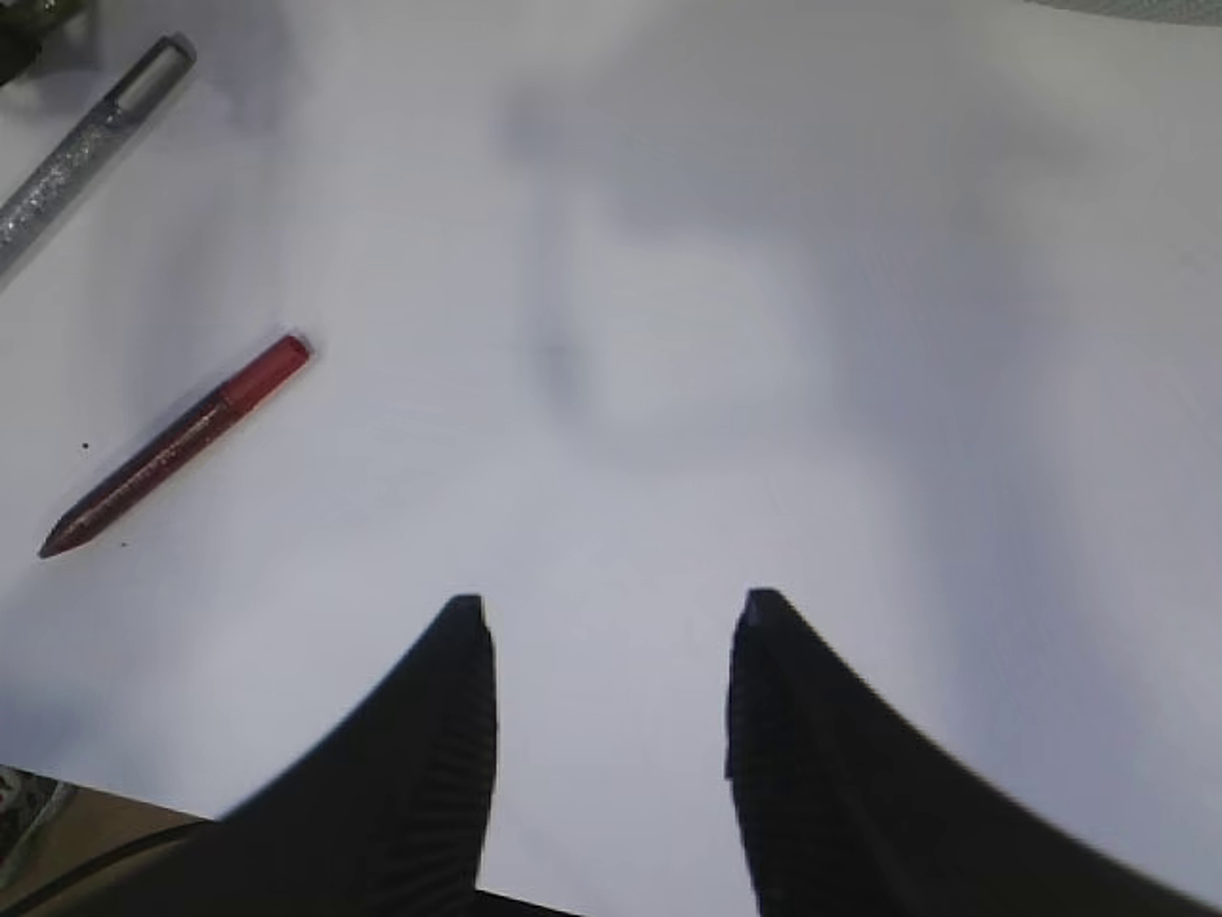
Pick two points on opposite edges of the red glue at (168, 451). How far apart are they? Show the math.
True size ≈ 13.2 cm
Opposite edges: (42, 557), (302, 341)
Apparent size = √((302 - 42)² + (557 - 341)²) = 338 px
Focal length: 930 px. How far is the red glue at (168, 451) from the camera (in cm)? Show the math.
Depth = focal length · true size / apparent size = 930 · 13.2 / 338 = 36.3 cm
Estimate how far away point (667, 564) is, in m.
0.344
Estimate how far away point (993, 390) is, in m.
0.322
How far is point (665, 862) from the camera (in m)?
0.355
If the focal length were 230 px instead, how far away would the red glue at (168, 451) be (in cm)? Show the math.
Depth = focal length · true size / apparent size = 230 · 13.2 / 338 = 9.0 cm
